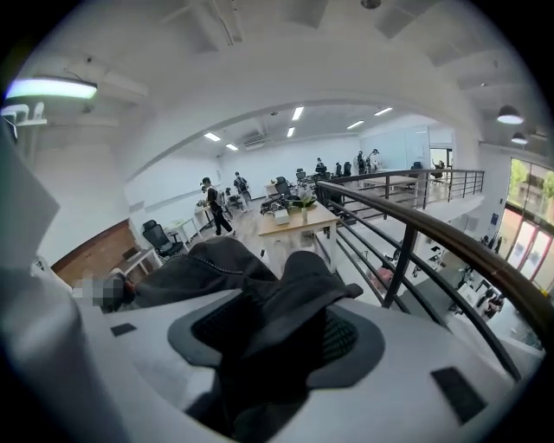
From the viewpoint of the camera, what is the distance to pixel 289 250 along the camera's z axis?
7.056 feet

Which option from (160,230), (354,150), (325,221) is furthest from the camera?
(354,150)

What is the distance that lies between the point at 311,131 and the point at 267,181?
328.4 cm

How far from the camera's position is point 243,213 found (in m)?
5.160

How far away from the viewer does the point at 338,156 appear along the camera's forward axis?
5.894m

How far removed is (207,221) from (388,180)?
5475 mm

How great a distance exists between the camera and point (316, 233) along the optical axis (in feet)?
7.373

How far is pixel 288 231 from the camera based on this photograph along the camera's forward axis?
1.289 metres

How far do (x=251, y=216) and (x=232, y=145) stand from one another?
3.093 meters

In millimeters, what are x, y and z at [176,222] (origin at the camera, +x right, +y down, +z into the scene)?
(-2652, -69, 2973)

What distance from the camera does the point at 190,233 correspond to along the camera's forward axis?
3652 mm

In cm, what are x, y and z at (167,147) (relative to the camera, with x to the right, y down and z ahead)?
(-169.3, -121.2, 150.6)

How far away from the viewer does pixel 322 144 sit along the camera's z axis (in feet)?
18.550

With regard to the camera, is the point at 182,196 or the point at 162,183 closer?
the point at 162,183

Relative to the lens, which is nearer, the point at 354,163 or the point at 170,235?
the point at 170,235

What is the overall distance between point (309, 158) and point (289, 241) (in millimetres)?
5209

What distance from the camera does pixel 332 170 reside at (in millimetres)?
6150

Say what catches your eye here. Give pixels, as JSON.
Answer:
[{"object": "black cloth", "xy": [259, 303]}]
